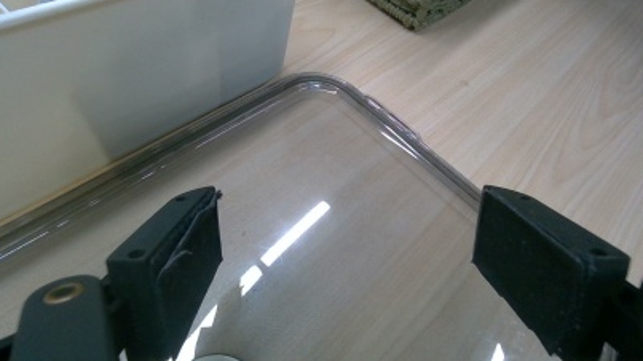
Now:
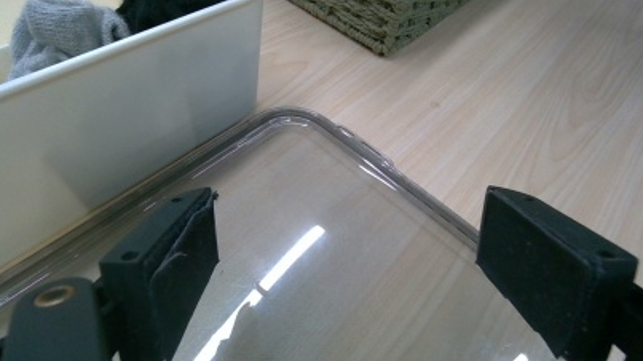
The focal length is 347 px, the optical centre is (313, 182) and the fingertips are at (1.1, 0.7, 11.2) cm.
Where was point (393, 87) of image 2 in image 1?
[422, 61]
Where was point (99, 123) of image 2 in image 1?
[127, 66]
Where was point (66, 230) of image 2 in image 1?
[86, 179]
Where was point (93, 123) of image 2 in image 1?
[120, 65]
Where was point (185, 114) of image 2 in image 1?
[215, 67]
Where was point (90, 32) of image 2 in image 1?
out of view
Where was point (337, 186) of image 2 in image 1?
[362, 156]
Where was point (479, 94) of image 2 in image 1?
[509, 76]
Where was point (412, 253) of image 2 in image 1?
[437, 228]
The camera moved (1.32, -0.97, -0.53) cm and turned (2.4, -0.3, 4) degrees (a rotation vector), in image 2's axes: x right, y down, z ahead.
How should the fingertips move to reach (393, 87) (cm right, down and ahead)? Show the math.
Same point in image 1: (422, 61)
Lens distortion: small
Without the rotation = (422, 61) rotated by (-2.4, 0.3, -4) degrees = (414, 70)
Disparity in x = 414 − 393 = 21 px
Pixels from centre = 414 − 313 = 101 px
Depth = (focal length × move right − pixels from centre × move ahead) ÷ disparity = (347 × 1.32 − 101 × (-0.53)) ÷ 21 = (458.04 − (-53.53)) ÷ 21 = 511.57 ÷ 21 = 24.4 cm
Right of the camera = (x − centre x) × depth ÷ focal length = (393 − 313) × 24.4 ÷ 347 = 5.6 cm
Down from the camera = (y − centre y) × depth ÷ focal length = (87 − 182) × 24.4 ÷ 347 = -6.7 cm
Offset = (right, down, depth) − fingertips = (5.6, -6.7, 24.4) − (1.1, 0.7, 11.2) = (4.5, -7.4, 13.2) cm
Between the fingers? no
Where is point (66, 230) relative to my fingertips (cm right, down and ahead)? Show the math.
Same point in image 1: (86, 179)
Lens distortion: small
Without the rotation = (86, 179) rotated by (-2.4, 0.3, -4) degrees = (89, 209)
Disparity in x = 89 − 66 = 23 px
Pixels from centre = 89 − 313 = -224 px
Depth = (focal length × move right − pixels from centre × move ahead) ÷ disparity = (347 × 1.32 − (-224) × (-0.53)) ÷ 23 = (458.04 − 118.72) ÷ 23 = 339.32 ÷ 23 = 14.8 cm
Right of the camera ≈ -10.7 cm
Down from the camera ≈ 2.1 cm
Offset = (right, down, depth) − fingertips = (-10.7, 2.1, 14.8) − (1.1, 0.7, 11.2) = (-11.8, 1.4, 3.6) cm
Between the fingers? no
